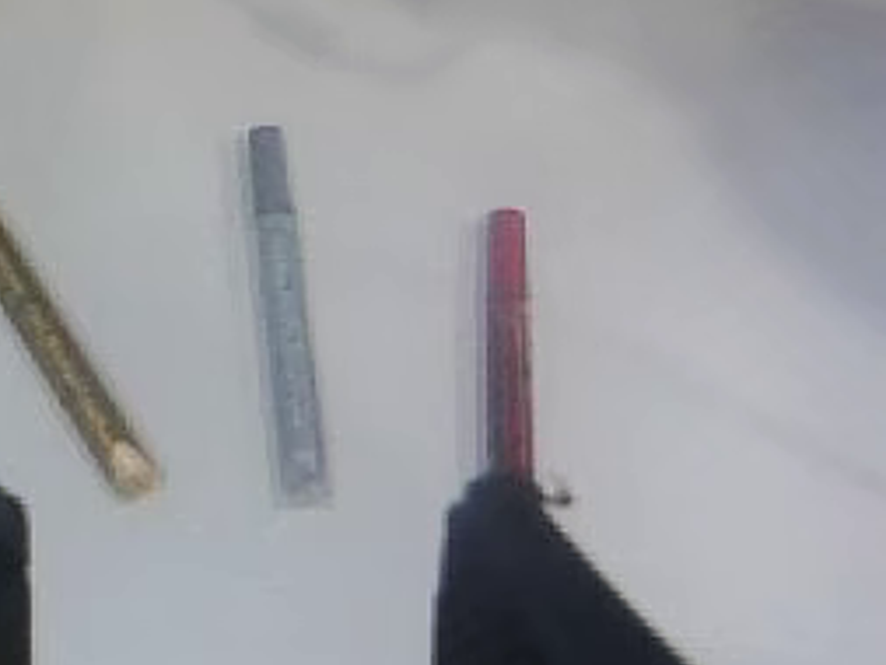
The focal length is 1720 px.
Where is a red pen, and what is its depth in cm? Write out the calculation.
Pixel: (509, 453)
Opposite edges: (509, 211), (509, 474)
Apparent span = 474 − 211 = 263 px
Actual span ≈ 8.9 cm
Distance from the camera = focal length × actual span ÷ apparent span = 1720 × 8.9 ÷ 263 = 58.2 cm
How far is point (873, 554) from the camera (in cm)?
55.0
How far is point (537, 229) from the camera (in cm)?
58.7
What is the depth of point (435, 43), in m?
0.617
